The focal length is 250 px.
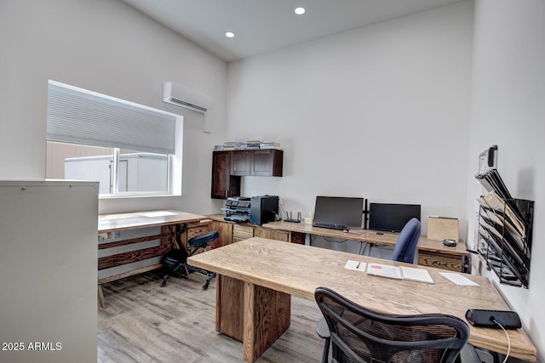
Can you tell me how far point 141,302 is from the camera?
295cm

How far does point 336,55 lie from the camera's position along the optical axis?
402 cm

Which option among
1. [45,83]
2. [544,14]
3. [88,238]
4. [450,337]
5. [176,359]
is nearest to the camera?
[450,337]

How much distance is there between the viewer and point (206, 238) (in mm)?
3518

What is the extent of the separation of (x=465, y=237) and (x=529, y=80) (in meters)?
2.40

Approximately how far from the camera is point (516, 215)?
1.20 metres

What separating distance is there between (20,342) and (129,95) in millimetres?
3151

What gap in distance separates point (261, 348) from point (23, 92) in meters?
3.45

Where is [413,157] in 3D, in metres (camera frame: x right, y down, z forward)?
(1.92, -0.33, 3.45)

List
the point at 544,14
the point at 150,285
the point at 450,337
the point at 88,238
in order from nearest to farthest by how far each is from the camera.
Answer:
the point at 450,337, the point at 544,14, the point at 88,238, the point at 150,285

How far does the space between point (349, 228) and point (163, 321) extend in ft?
8.40

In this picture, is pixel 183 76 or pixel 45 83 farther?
pixel 183 76

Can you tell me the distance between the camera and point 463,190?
3.17 meters

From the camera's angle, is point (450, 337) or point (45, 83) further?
point (45, 83)

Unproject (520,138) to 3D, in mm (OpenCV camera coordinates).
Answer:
(1351, -236, 1376)

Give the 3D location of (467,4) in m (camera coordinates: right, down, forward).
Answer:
(2.43, -2.21, 3.15)

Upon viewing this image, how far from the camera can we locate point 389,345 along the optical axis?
3.07 ft

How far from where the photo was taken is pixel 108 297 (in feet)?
10.0

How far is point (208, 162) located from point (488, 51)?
13.7ft

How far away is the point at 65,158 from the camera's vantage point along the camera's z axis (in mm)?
3232

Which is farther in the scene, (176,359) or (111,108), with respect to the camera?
(111,108)

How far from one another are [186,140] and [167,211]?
1254mm

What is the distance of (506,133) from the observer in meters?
1.63
